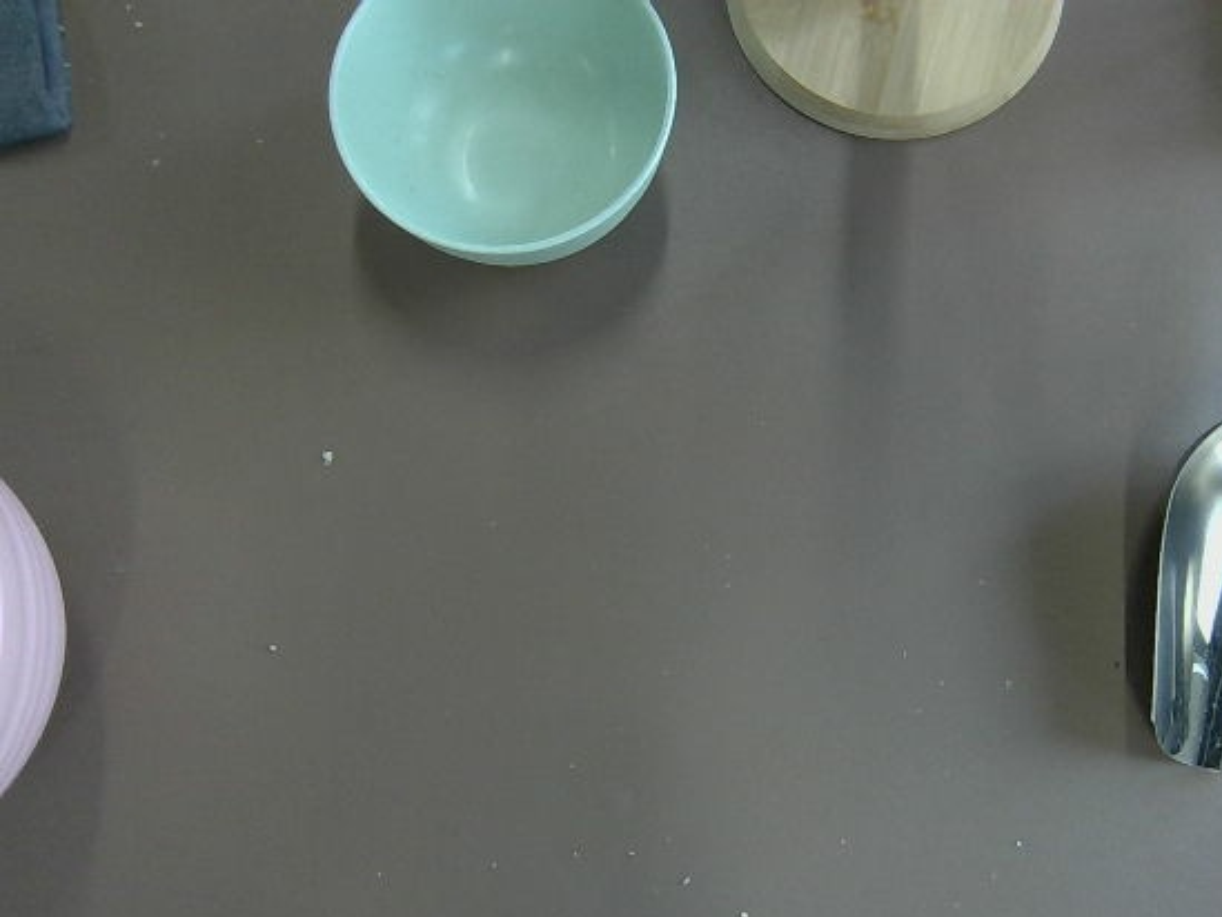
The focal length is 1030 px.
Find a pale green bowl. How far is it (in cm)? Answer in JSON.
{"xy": [501, 127], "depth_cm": 44.4}
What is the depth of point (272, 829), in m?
0.416
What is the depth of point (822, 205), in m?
0.451
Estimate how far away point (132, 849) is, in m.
0.414
